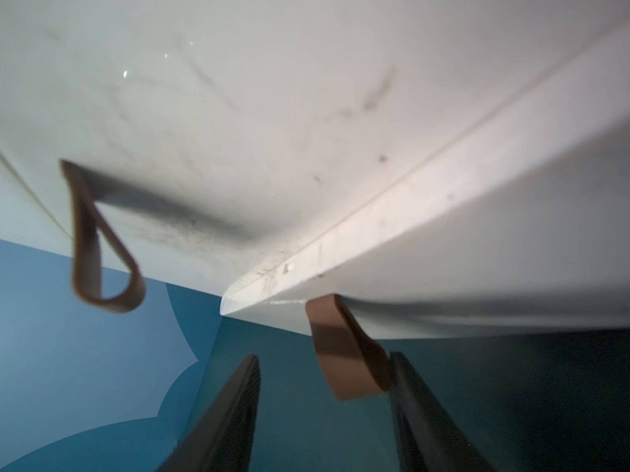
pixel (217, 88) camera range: 1.4 in
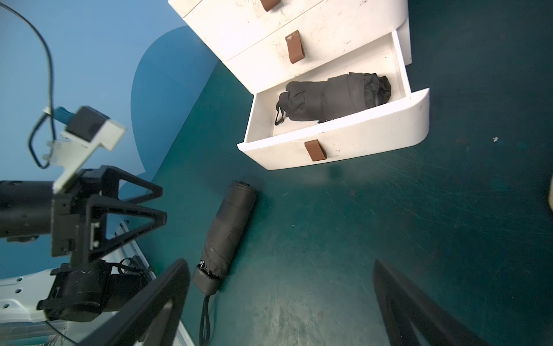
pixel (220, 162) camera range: 19.6 in
